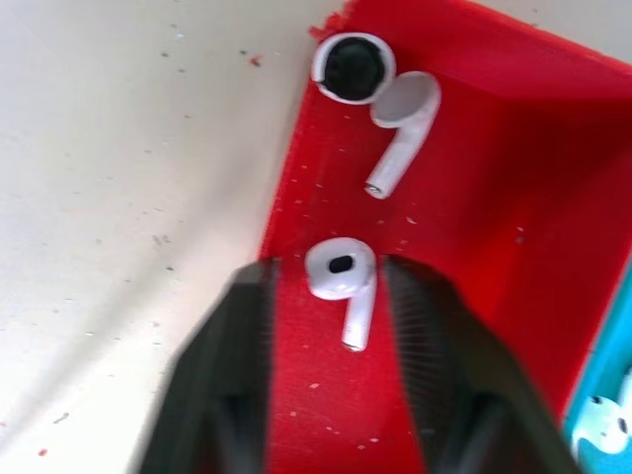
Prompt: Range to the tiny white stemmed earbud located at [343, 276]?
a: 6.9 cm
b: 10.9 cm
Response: b

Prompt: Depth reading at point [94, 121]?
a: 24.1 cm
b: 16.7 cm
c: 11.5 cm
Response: c

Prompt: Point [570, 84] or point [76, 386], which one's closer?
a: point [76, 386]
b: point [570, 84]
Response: b

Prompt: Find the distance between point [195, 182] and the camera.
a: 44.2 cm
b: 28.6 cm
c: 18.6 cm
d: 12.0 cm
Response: d

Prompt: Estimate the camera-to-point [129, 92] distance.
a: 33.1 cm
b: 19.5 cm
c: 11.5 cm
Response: c

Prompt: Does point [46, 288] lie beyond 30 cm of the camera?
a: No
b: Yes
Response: a

